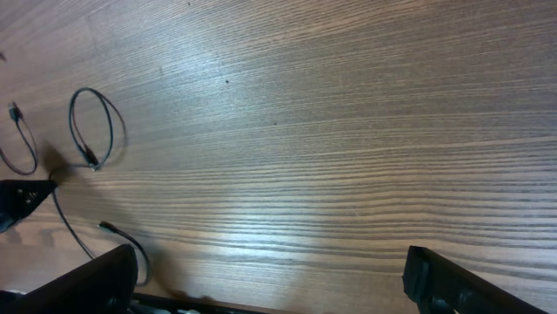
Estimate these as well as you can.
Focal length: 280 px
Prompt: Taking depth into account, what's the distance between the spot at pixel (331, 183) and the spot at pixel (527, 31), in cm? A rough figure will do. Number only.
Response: 21

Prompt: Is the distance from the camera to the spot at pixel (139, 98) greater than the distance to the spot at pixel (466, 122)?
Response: Yes

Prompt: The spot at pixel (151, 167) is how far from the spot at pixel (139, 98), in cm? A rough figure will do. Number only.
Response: 10

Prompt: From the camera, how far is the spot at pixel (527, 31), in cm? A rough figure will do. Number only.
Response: 22

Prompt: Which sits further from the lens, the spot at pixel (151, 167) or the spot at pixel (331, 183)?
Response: spot at pixel (151, 167)

